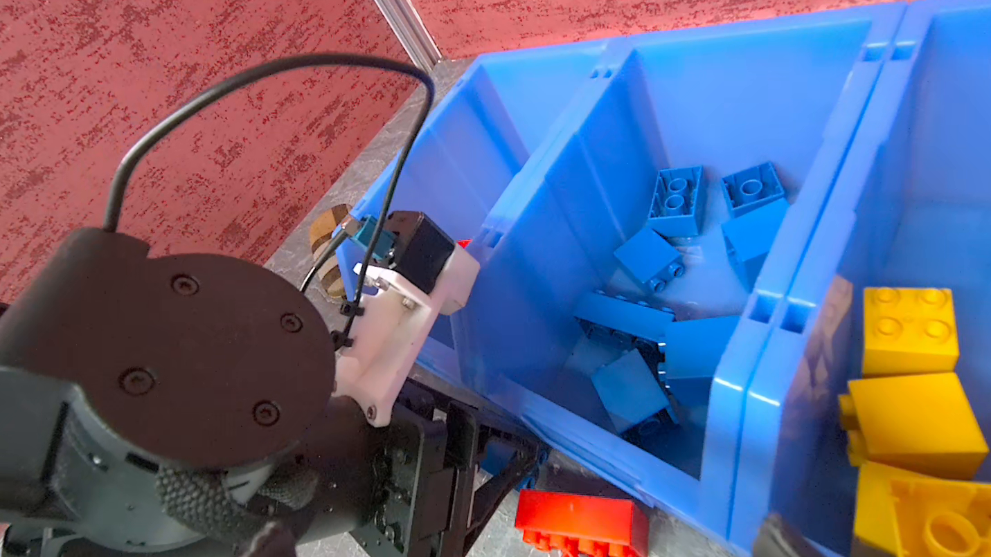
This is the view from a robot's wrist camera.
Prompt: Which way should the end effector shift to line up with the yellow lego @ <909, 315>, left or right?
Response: right

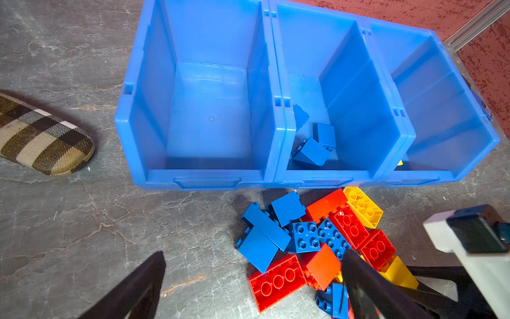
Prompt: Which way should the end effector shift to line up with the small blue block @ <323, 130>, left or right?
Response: right

